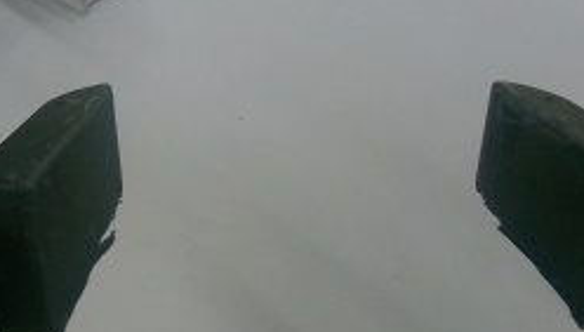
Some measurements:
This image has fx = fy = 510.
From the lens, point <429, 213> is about 0.205 metres away.
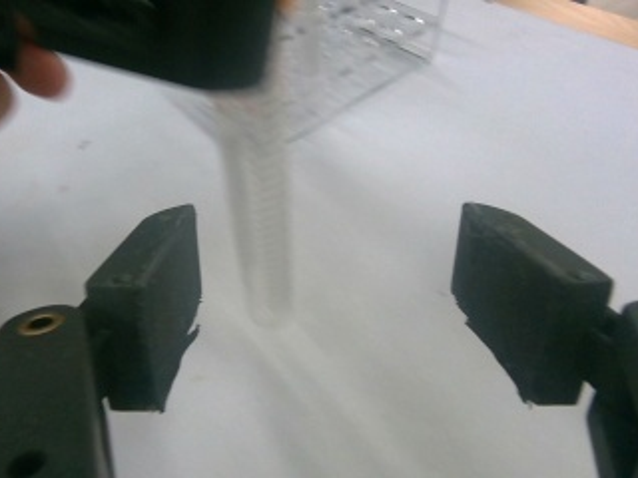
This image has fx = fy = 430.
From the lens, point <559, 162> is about 0.258 metres away.
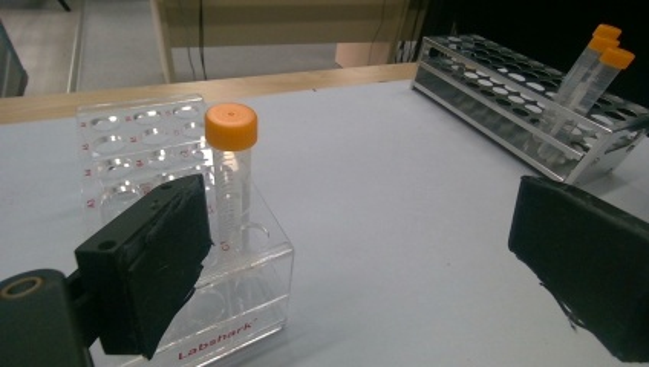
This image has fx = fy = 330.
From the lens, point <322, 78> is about 0.516 metres away.
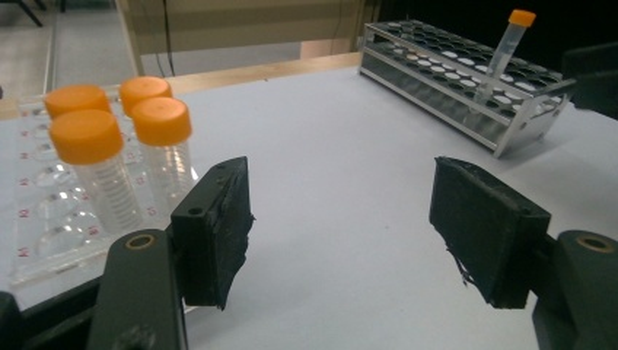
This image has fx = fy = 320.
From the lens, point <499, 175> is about 0.318 metres away.
